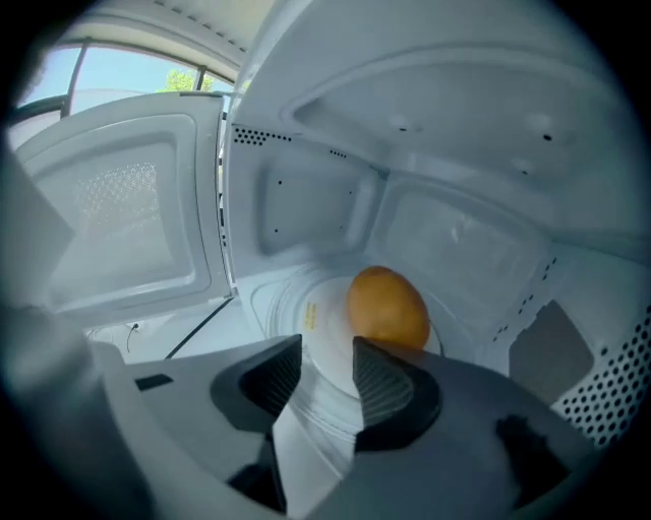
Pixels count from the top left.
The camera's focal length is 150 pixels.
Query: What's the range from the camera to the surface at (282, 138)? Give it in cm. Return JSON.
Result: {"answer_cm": 12.9}
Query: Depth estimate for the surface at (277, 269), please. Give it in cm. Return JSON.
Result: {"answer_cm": 22.4}
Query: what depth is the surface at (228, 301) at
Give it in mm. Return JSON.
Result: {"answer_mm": 205}
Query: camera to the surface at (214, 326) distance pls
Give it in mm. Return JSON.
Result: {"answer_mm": 174}
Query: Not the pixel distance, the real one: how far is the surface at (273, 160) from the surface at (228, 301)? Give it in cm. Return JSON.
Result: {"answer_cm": 20.2}
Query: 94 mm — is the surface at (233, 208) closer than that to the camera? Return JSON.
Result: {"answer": false}
